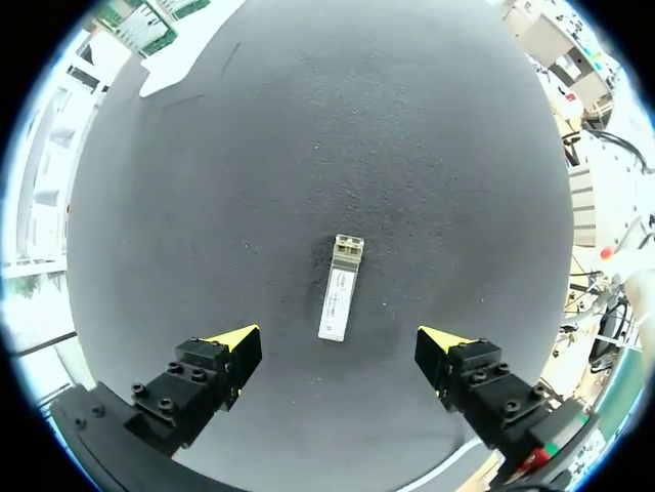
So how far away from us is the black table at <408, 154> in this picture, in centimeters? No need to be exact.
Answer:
roughly 11 centimeters
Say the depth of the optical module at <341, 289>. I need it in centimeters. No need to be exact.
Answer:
roughly 11 centimeters
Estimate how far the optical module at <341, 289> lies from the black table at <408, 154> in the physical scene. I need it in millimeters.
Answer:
roughly 83 millimeters
